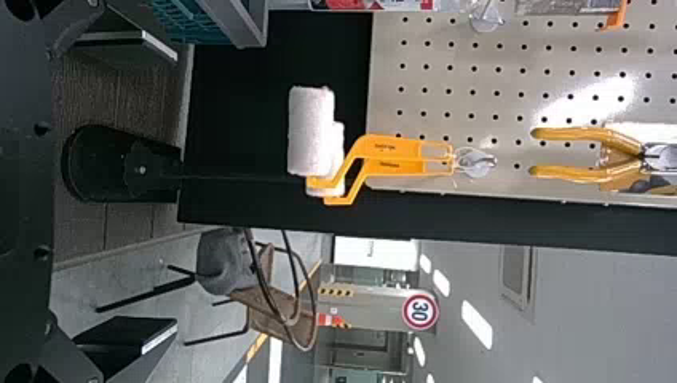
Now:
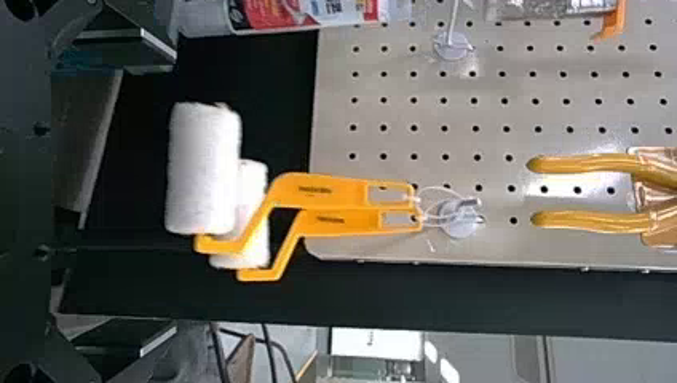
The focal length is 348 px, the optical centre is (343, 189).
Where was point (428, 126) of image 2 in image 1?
[460, 90]
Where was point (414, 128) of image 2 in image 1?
[448, 91]
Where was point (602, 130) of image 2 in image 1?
[596, 97]
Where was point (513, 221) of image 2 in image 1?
[516, 166]
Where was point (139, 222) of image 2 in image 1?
[227, 157]
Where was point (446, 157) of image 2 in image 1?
[471, 116]
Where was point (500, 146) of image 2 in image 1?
[514, 108]
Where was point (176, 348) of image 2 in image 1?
[217, 251]
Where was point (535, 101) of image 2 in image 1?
[547, 71]
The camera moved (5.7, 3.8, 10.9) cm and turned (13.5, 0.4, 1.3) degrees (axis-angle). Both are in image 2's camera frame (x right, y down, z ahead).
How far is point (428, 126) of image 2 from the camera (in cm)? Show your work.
Same point in image 1: (460, 90)
Lens distortion: small
With the camera's turn undone = (460, 90) rotated by (-13.5, -0.4, -1.3) degrees = (452, 172)
Parallax in y = 172 - 126 = 46 px
Pixels from centre = 172 - 189 = -17 px
Depth = (focal length × move down - pixels from centre × move ahead) / parallax = (348 × 3.8 - (-17) × 10.9) / 46 = (1322.4 - (-185.3)) / 46 = 1507.7 / 46 = 32.8 cm
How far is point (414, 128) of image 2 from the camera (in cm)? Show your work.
Same point in image 1: (448, 91)
Lens distortion: small
With the camera's turn undone = (448, 91) rotated by (-13.5, -0.4, -1.3) degrees = (440, 173)
Parallax in y = 173 - 128 = 45 px
Pixels from centre = 173 - 189 = -16 px
Depth = (focal length × move down - pixels from centre × move ahead) / parallax = (348 × 3.8 - (-16) × 10.9) / 45 = (1322.4 - (-174.4)) / 45 = 1496.8 / 45 = 33.3 cm
